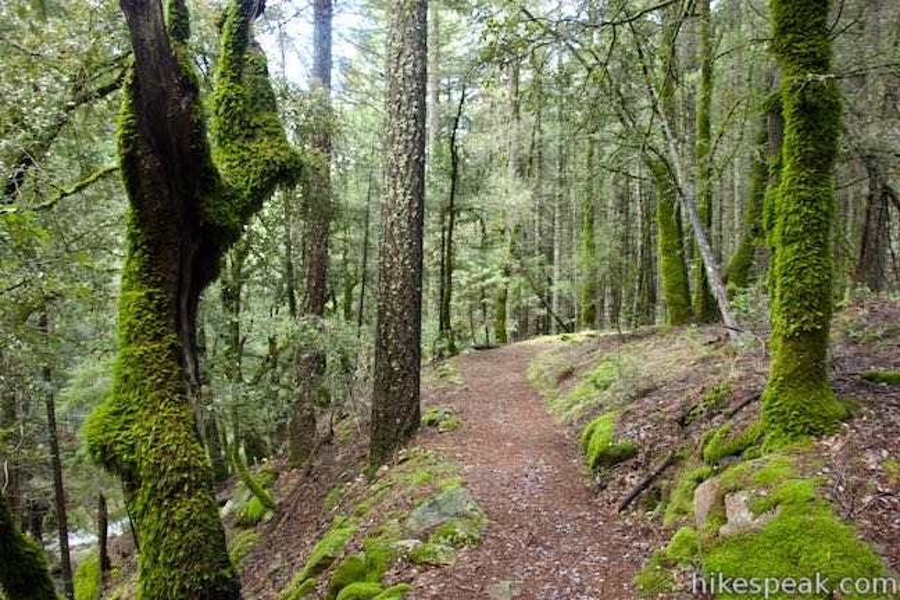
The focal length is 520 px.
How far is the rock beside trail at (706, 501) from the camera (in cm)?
402.0
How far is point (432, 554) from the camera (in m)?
4.39
